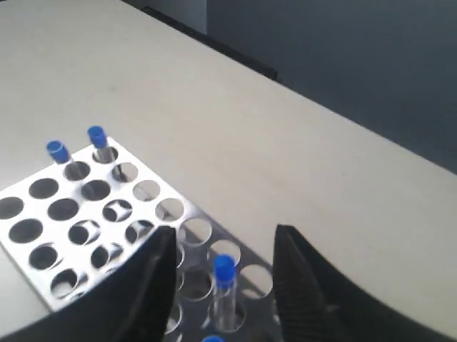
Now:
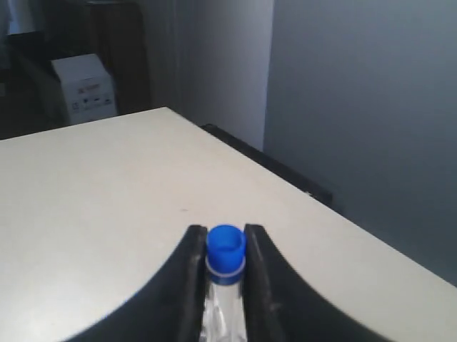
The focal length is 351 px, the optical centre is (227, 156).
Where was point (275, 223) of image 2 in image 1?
[213, 93]
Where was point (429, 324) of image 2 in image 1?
[354, 167]
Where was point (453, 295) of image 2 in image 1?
[379, 142]
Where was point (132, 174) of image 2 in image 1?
[52, 54]
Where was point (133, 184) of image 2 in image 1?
[55, 64]
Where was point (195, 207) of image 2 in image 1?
[127, 83]
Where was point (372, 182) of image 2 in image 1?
[315, 54]
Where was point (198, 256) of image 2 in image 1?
on the gripper
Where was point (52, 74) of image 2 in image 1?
out of view
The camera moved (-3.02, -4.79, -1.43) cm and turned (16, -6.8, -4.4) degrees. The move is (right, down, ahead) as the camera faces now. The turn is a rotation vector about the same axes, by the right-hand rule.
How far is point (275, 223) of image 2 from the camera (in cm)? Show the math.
Same point in image 1: (213, 93)
Lens distortion: small
With the camera's turn undone = (213, 93) rotated by (-16, 6.8, 4.4) degrees = (256, 193)
Parallax in y = 193 - 223 = -30 px
Pixels from centre = 193 - 156 = 37 px
Depth = (focal length × move down - pixels from centre × move ahead) / parallax = (351 × (-4.79) - 37 × (-1.43)) / (-30) = (-1681.29 - (-52.91)) / (-30) = -1628.38 / (-30) = 54.3 cm
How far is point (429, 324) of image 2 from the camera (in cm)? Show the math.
Same point in image 1: (354, 167)
Lens distortion: small
With the camera's turn undone = (354, 167) rotated by (-16, 6.8, 4.4) degrees = (407, 285)
Parallax in y = 285 - 324 = -39 px
Pixels from centre = 285 - 156 = 129 px
Depth = (focal length × move down - pixels from centre × move ahead) / parallax = (351 × (-4.79) - 129 × (-1.43)) / (-39) = (-1681.29 - (-184.47)) / (-39) = -1496.82 / (-39) = 38.4 cm
